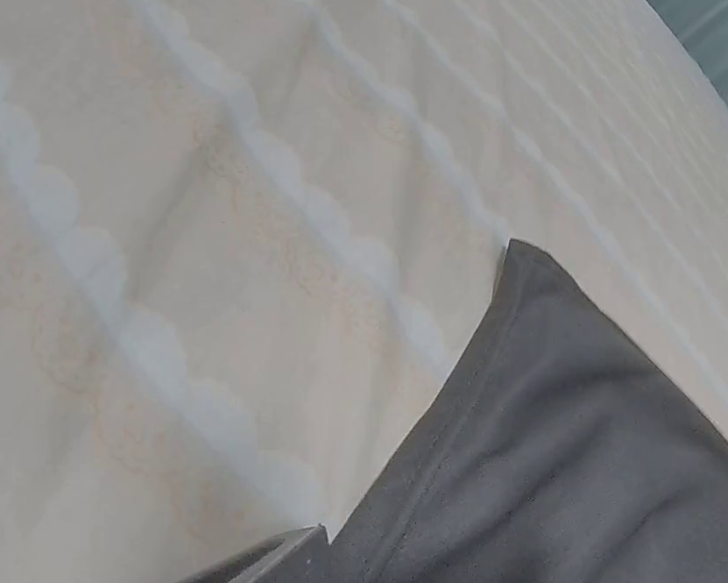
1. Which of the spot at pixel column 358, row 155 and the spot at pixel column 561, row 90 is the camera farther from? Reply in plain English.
The spot at pixel column 561, row 90 is farther.
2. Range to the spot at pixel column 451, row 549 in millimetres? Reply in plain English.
Roughly 131 mm.
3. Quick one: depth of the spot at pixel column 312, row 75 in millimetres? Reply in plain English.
Maybe 208 mm.
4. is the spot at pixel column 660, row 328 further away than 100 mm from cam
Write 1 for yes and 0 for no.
1
